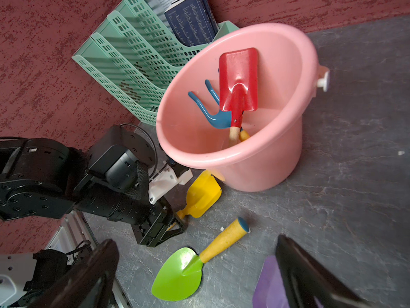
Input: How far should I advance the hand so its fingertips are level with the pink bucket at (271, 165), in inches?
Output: Still 5.3 in.
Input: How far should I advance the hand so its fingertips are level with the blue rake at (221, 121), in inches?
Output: Still 9.7 in.
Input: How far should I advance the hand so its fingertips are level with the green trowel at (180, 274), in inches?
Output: Still 5.1 in.
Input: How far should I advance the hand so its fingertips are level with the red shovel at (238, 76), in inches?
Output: Still 9.7 in.
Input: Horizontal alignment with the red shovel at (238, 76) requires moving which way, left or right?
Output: Right, no doubt.
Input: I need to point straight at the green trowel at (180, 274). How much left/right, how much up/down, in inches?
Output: That's 1.1 in to the left and 9.9 in down.
